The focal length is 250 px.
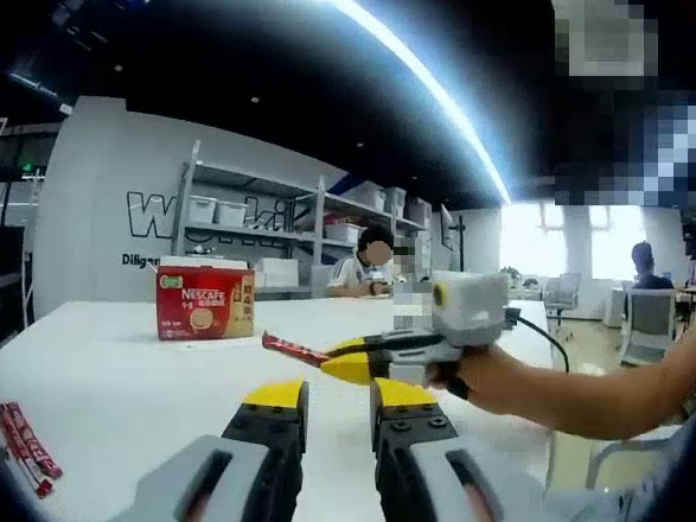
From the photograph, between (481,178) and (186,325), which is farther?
(481,178)

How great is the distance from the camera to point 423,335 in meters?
0.253

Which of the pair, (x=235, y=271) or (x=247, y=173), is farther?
(x=247, y=173)

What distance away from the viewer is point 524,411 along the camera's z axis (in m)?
0.176

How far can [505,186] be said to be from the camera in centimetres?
420.5

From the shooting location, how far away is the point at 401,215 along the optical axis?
13.818ft

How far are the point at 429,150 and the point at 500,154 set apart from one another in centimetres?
122.2

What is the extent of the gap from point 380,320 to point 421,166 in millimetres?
3618

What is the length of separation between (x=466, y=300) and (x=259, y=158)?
326.6 centimetres

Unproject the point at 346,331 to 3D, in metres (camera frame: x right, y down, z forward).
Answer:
(-0.004, 0.204, 0.706)

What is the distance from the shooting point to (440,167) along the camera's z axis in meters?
3.809

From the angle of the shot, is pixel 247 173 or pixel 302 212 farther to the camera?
pixel 302 212

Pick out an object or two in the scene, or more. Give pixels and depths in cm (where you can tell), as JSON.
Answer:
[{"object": "red box", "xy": [205, 305], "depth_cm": 49.2}, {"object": "white table", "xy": [120, 394]}]

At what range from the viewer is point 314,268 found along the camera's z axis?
91.59 inches

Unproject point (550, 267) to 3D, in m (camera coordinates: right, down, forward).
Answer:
(4.458, 0.113, 4.166)

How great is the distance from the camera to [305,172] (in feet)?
11.364

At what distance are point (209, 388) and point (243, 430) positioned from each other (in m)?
0.305

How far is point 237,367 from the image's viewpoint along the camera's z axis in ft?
1.253
